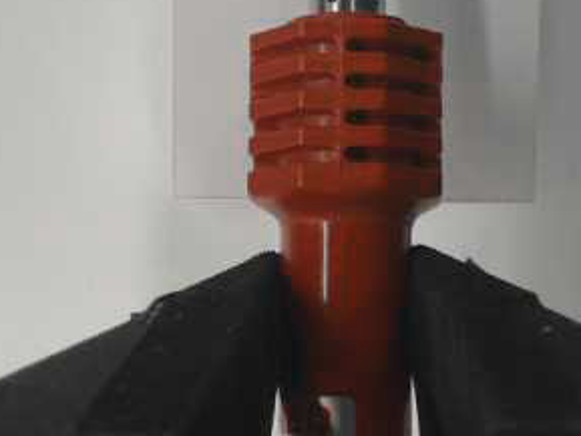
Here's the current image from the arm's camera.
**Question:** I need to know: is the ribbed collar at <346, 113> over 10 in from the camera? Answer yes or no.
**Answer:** no

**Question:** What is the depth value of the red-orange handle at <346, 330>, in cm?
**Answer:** approximately 15 cm

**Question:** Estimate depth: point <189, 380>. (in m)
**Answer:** approximately 0.10 m

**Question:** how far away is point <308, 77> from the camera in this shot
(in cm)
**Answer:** approximately 15 cm

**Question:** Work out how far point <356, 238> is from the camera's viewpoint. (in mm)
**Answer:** approximately 153 mm

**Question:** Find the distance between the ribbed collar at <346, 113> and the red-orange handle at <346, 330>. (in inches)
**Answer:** approximately 1 in

